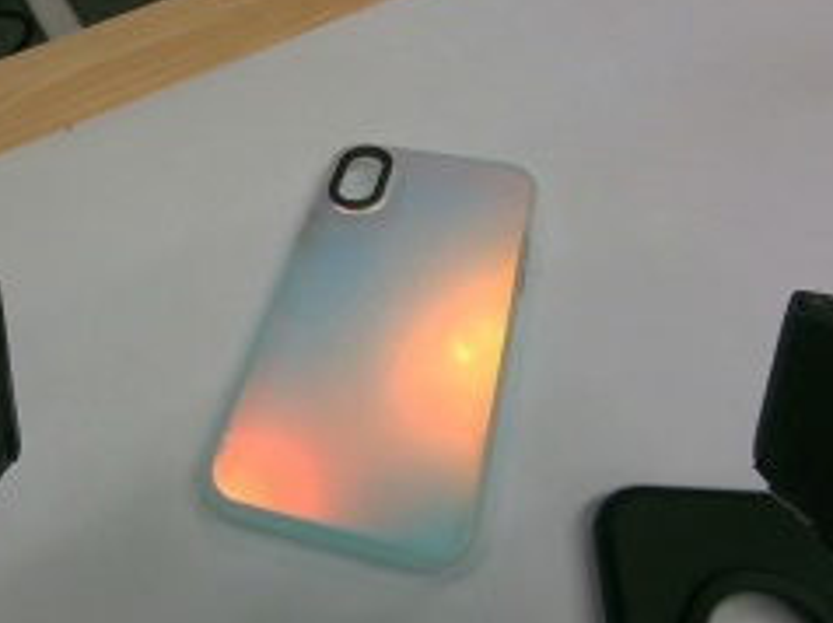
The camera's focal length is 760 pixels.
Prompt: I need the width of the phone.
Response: roughly 0.076 m

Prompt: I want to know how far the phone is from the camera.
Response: roughly 0.219 m

